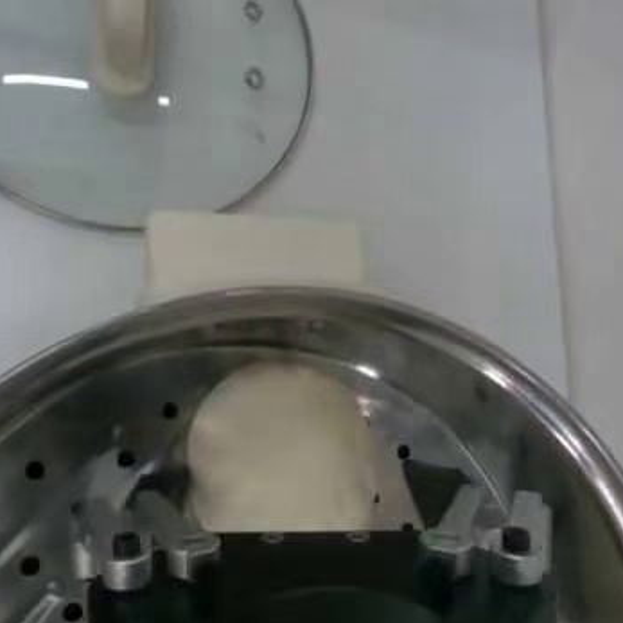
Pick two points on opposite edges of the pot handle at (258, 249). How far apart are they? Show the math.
Physical span ≈ 7.9 cm
Edge pixels: (146, 258), (361, 241)
Span in the image = √((361 − 146)² + (258 − 241)²) = 216 px
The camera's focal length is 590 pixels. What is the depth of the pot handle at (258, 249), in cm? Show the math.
Depth = focal length × physical span / span in the image = 590 × 7.9 / 216 = 21.6 cm
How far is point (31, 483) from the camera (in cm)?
21.8
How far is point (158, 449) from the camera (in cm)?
23.7
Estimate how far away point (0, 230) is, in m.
0.37
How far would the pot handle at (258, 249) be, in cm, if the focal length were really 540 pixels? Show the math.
Depth = focal length × physical span / span in the image = 540 × 7.9 / 216 = 19.8 cm
